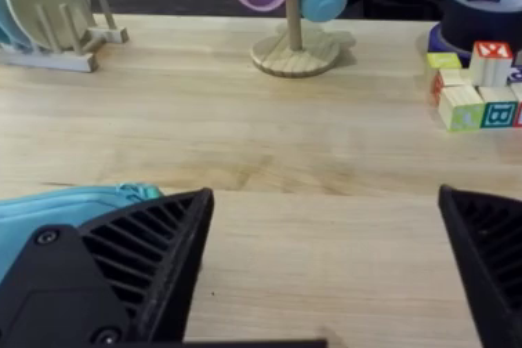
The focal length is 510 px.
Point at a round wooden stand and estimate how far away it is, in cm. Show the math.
Location: (287, 62)
Edge pixels: (252, 53), (339, 53)
Size in the image = 339 - 252 = 87 px
Actual size ≈ 9.6 cm
Depth = focal length * actual size / size in the image = 510 * 9.6 / 87 = 56.3 cm
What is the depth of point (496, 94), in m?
0.457
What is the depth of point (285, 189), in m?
0.409
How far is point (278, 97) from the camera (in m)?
0.510
